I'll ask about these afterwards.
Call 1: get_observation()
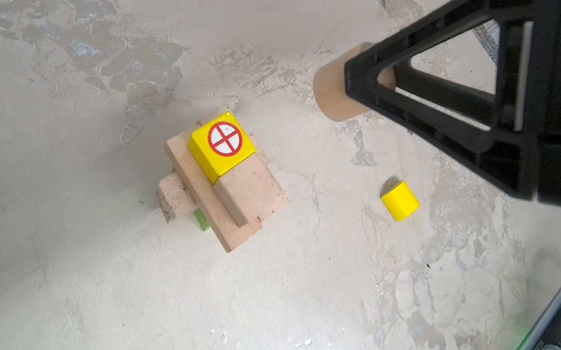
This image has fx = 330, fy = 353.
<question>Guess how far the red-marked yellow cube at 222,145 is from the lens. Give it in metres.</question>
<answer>0.195 meters</answer>
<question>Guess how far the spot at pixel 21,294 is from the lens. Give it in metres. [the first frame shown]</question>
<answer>0.242 meters</answer>
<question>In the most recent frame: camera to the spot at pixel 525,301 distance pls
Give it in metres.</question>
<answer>0.407 meters</answer>
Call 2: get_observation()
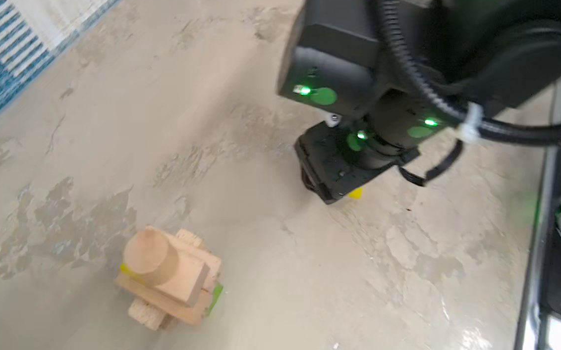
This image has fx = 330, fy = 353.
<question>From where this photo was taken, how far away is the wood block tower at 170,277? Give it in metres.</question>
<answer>0.244 meters</answer>
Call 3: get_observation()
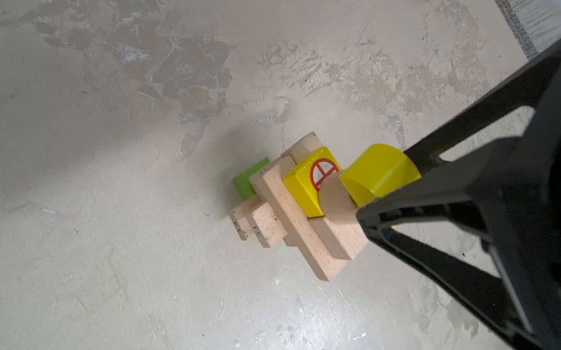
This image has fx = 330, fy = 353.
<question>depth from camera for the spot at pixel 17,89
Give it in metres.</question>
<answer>0.250 meters</answer>
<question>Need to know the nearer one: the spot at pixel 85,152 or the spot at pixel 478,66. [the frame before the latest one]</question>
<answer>the spot at pixel 478,66</answer>
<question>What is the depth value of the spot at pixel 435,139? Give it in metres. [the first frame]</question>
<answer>0.124 meters</answer>
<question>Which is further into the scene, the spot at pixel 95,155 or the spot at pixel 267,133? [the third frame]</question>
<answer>the spot at pixel 267,133</answer>
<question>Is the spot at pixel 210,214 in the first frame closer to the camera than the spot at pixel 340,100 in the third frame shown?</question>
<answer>yes</answer>
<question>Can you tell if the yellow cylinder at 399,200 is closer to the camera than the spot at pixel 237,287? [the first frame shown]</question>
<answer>no</answer>
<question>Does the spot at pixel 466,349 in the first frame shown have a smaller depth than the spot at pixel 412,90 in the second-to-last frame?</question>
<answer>no</answer>
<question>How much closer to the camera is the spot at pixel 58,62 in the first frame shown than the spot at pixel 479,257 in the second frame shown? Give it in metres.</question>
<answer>0.069 meters</answer>
